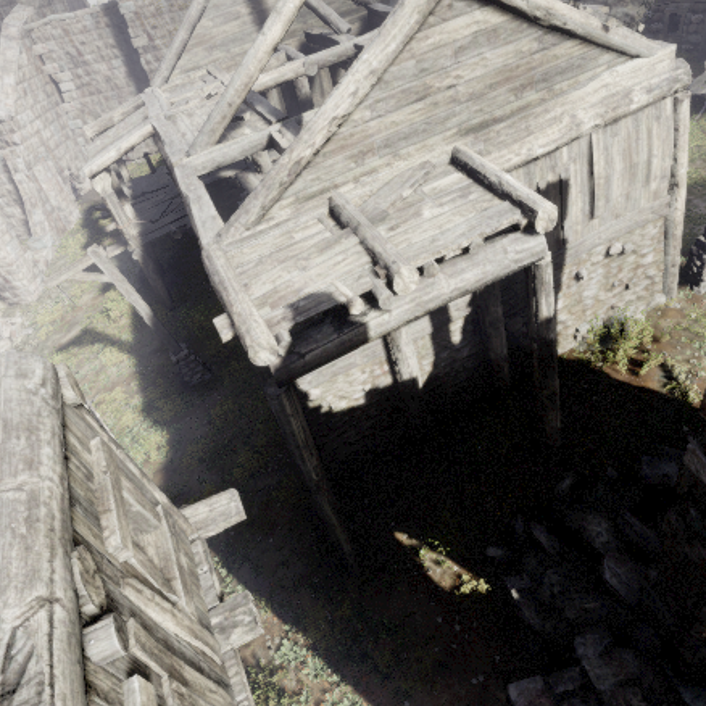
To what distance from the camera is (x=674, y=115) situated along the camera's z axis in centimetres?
1029

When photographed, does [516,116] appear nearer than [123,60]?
Yes

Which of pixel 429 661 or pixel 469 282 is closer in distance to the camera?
pixel 469 282

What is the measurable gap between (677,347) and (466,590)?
7.47 meters

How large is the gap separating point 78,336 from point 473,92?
53.8 ft

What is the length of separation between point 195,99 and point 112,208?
4.34 meters

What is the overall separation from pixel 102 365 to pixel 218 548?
9.22 metres

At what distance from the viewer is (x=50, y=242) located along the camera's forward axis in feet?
79.4

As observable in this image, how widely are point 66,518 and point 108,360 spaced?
52.0ft

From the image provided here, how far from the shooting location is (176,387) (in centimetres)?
1582

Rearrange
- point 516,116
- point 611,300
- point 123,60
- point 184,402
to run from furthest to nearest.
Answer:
point 123,60 → point 184,402 → point 611,300 → point 516,116

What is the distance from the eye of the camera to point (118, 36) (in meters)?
26.3

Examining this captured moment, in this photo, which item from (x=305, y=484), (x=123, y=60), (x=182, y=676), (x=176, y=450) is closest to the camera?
(x=182, y=676)

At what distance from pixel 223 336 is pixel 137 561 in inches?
149

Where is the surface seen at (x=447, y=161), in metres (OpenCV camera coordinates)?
(1.60, -3.19, 8.98)

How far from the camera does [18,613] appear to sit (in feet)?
7.92

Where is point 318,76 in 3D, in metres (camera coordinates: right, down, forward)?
(-1.34, -10.68, 21.07)

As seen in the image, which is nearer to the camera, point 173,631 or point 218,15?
point 173,631

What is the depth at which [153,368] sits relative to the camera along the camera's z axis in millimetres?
16833

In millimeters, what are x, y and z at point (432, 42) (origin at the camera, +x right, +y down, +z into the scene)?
(1180, -4519, 7943)

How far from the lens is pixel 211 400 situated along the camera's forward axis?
15.0m

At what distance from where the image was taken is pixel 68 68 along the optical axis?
26.8m

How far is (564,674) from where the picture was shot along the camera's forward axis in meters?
7.27
